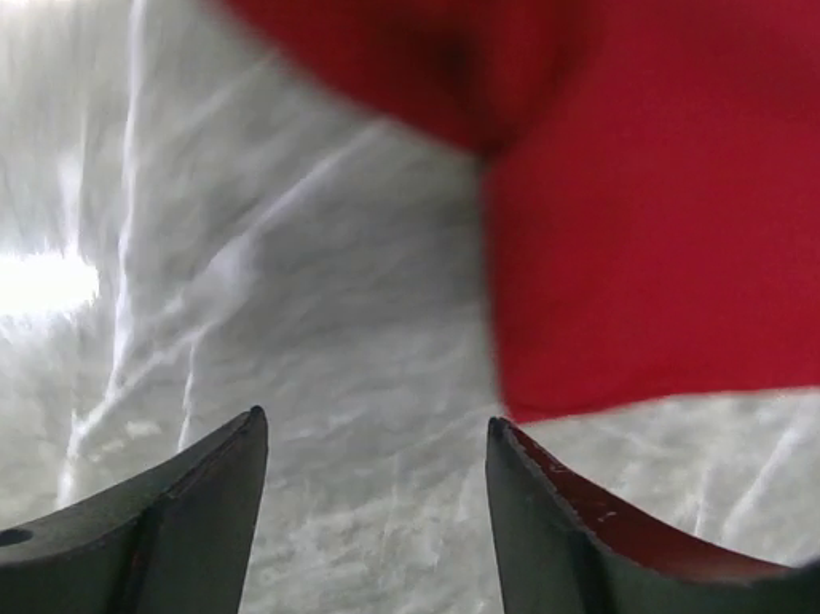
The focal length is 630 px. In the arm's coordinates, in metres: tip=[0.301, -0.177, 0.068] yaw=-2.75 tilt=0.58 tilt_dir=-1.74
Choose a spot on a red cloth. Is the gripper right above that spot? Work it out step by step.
Red cloth: at (694, 131)
Going straight down, the gripper lands at: (329, 354)
Error right in the picture: about 0.117 m
Error up in the picture: about 0.064 m
Picture right, in the arm's axes = (cos(yaw), sin(yaw)) = (cos(-2.75), sin(-2.75)) = (-0.924, -0.382)
Picture up, in the arm's axes = (-sin(yaw), cos(yaw)) = (0.382, -0.924)
Move = error right * picture right + error up * picture up = 0.117 * (-0.924, -0.382) + 0.064 * (0.382, -0.924) = (-0.084, -0.104) m
New position = tip + move = (0.301, -0.177) + (-0.084, -0.104) = (0.217, -0.281) m
Distance to move = sqrt((-0.084)^2 + (-0.104)^2) = 0.134 m
Lined up (within 0.02 m)? 0.134 >= 0.02, so no
